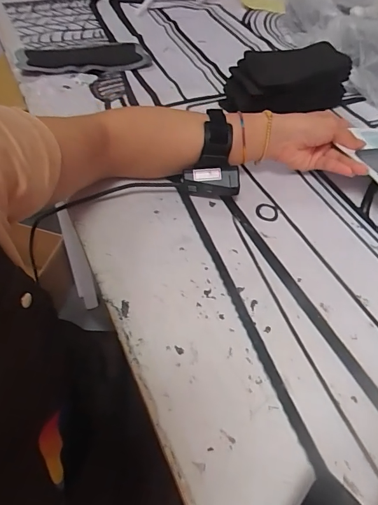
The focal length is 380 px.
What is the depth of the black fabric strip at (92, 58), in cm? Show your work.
Edges: (15, 61), (149, 56)
Actual span ≈ 24.9 cm
Span in pixels = √((149 - 15)² + (61 - 56)²) = 134 px
Depth = focal length × actual span / span in pixels = 380 × 24.9 / 134 = 70.6 cm
